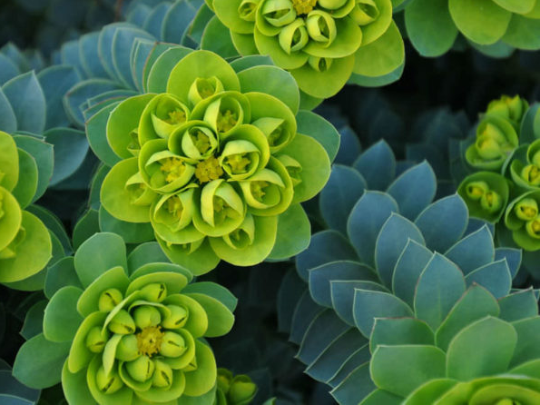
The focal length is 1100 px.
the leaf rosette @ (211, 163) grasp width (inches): 2
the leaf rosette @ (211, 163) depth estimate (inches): 12
